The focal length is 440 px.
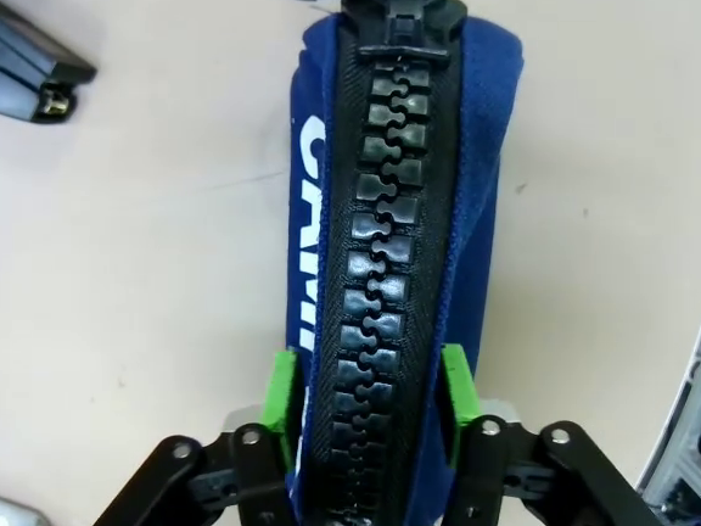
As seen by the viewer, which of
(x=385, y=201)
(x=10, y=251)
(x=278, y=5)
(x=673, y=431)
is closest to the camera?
(x=385, y=201)

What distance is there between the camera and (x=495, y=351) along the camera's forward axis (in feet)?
0.634

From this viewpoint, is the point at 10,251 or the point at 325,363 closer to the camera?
the point at 325,363

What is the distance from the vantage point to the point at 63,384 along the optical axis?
0.676 feet

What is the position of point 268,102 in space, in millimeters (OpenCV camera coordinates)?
(-34, -67, 176)

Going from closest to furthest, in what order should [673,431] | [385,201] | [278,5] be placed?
[385,201]
[278,5]
[673,431]

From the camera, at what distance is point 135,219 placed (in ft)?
0.617

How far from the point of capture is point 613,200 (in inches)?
7.00

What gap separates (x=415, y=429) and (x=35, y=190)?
0.212 m

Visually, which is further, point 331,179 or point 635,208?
point 635,208

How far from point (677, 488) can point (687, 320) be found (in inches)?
51.98

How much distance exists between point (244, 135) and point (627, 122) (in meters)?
0.174

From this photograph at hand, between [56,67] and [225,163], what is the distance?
9.1cm

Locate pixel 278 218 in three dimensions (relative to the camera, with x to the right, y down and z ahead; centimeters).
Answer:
(-3.1, -1.9, 18.5)

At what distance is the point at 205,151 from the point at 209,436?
139 millimetres

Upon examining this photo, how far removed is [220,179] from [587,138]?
163 millimetres

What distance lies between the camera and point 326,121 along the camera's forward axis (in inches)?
4.18

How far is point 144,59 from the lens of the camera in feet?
0.572

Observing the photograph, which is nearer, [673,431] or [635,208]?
[635,208]

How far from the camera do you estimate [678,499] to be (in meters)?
0.958

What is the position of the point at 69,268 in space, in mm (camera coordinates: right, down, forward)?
(-142, 3, 194)

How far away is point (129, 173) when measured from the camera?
0.184m

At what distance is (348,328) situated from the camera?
0.111 m
